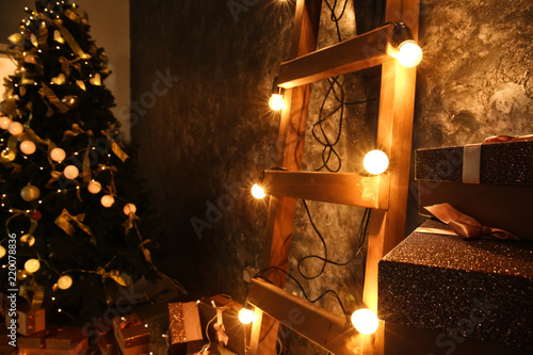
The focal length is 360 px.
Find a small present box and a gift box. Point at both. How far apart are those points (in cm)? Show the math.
Small present box: pixel (27, 318), depth ~ 130.9 cm
Gift box: pixel (184, 322), depth ~ 124.6 cm
Difference across the image ~ 58.8 cm
Depth difference = 130.9 - 124.6 = 6.3 cm
Distance = sqrt(difference across the image**2 + depth difference**2) = sqrt(58.8**2 + 6.3**2) = 59.1 cm
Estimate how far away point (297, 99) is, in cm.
108.3
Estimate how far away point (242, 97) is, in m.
1.56
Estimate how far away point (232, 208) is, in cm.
160.4
